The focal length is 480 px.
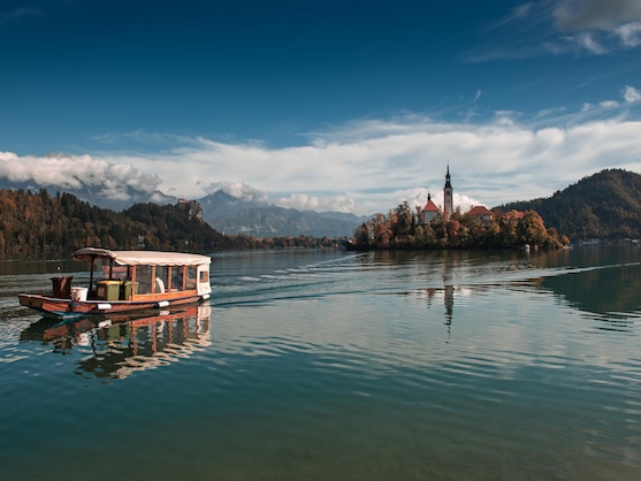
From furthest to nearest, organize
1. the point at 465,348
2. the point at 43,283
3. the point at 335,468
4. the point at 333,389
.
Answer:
the point at 43,283, the point at 465,348, the point at 333,389, the point at 335,468

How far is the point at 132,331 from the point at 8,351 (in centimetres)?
695

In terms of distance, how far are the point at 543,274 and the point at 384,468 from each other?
69.1 m

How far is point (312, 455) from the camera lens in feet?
41.5

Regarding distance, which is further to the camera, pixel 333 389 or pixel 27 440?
pixel 333 389

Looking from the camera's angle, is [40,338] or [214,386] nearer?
[214,386]

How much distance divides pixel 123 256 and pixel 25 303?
7.22 metres

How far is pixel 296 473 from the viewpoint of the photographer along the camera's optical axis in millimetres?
11695

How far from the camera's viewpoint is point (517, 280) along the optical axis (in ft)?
207

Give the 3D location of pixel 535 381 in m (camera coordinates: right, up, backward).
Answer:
(8.41, -5.52, -18.51)

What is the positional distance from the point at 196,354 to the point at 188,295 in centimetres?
1905

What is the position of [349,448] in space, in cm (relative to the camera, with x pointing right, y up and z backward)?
(79, -568, -1300)

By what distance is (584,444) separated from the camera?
42.5 ft

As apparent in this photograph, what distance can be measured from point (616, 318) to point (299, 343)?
75.5 ft

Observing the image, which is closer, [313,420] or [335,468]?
[335,468]

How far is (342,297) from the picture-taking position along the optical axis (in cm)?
4722

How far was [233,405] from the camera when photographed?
1656cm

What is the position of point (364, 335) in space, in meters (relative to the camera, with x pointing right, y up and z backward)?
(2.59, -5.62, -28.12)

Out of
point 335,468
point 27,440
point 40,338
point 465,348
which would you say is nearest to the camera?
point 335,468

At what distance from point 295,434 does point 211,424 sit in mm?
2827

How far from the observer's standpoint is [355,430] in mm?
14111

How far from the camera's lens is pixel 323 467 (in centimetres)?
1194

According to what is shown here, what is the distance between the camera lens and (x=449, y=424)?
14.4 m
